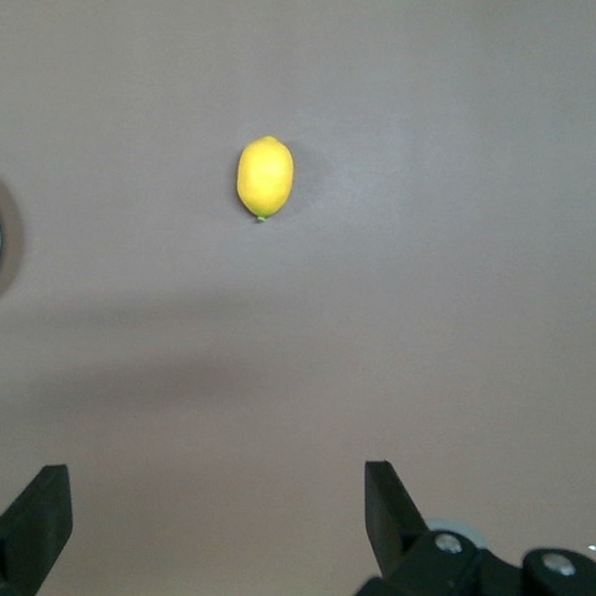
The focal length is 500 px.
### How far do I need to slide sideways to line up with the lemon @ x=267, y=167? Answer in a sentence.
Measured sideways from the fingers, the position of the lemon @ x=267, y=167 is 31 millimeters to the right.

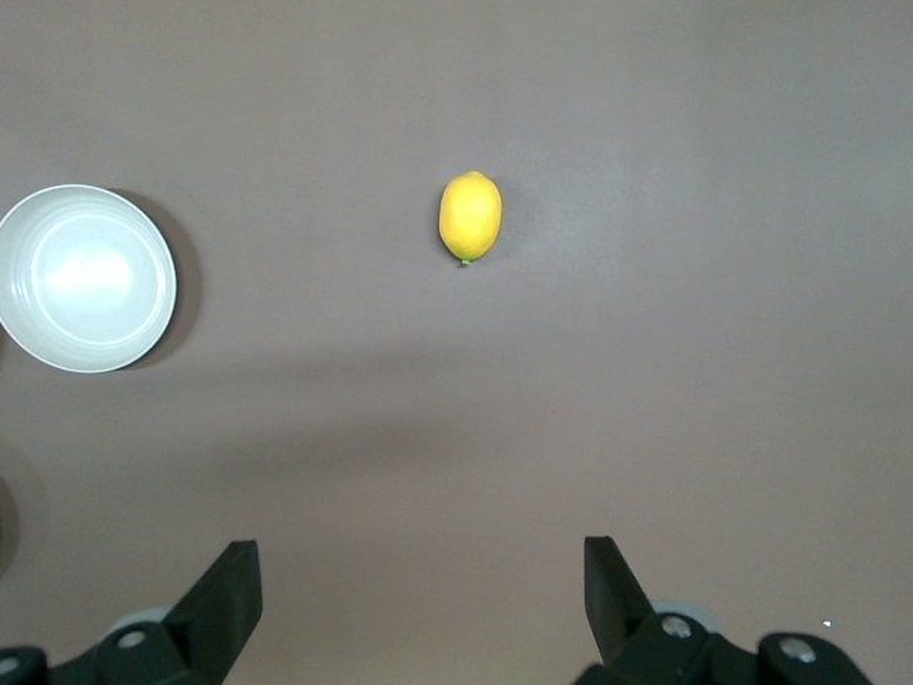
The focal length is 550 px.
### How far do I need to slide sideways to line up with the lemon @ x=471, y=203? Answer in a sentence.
Measured sideways from the fingers, the position of the lemon @ x=471, y=203 is 26 millimeters to the right.

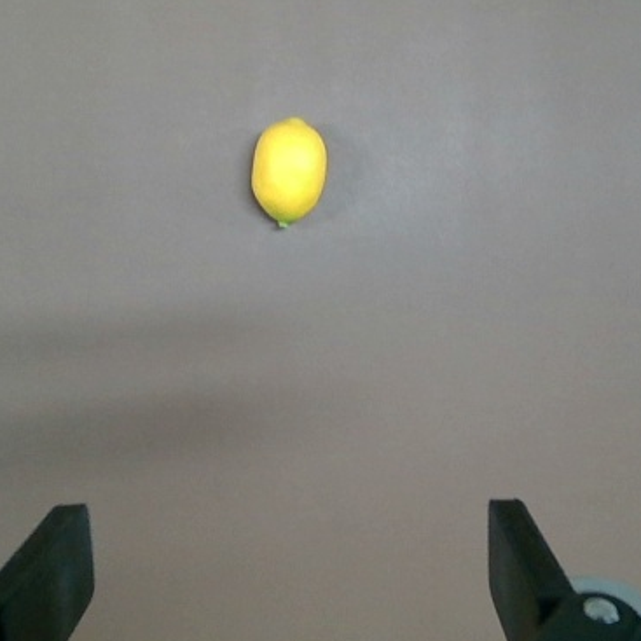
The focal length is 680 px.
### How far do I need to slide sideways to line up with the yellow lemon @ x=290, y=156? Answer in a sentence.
Measured sideways from the fingers, the position of the yellow lemon @ x=290, y=156 is 22 millimeters to the left.

